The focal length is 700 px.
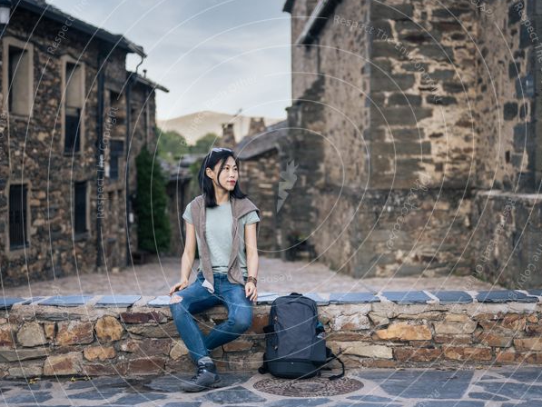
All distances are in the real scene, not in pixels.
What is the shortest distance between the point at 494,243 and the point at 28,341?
699 cm

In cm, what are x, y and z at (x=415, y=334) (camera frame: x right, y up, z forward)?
(108, -98, 515)

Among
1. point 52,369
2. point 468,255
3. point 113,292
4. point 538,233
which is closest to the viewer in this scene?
point 52,369

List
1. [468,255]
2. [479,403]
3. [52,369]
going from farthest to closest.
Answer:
[468,255]
[52,369]
[479,403]

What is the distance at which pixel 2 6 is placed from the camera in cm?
1052

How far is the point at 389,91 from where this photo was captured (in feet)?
37.0

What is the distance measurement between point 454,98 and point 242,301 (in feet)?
24.7

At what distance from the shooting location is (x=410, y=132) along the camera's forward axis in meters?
11.3

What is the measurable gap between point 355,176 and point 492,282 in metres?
3.68

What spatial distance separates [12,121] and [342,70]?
6.56 meters

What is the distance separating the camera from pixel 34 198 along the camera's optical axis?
1464 centimetres

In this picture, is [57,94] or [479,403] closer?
[479,403]

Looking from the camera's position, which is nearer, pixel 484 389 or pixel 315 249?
pixel 484 389

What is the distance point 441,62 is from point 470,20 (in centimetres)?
79

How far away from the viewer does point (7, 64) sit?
1326 cm

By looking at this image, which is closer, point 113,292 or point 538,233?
point 538,233

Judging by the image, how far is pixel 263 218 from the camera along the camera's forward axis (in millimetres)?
21021

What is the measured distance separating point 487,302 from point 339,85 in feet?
32.7

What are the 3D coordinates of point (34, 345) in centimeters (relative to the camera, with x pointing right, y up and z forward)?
(-171, -103, 505)

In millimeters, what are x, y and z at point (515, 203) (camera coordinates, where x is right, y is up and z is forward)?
(3192, -6, 9020)

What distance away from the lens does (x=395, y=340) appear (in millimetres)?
5153

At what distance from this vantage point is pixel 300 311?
16.2 ft

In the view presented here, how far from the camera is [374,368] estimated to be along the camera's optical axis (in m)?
5.13
